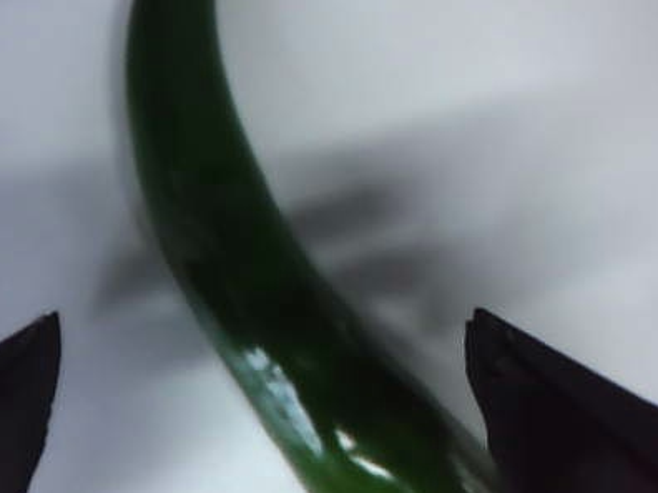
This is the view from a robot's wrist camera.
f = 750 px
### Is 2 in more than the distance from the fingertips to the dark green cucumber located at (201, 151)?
yes

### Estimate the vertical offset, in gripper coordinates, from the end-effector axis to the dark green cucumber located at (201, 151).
up 1.2 in

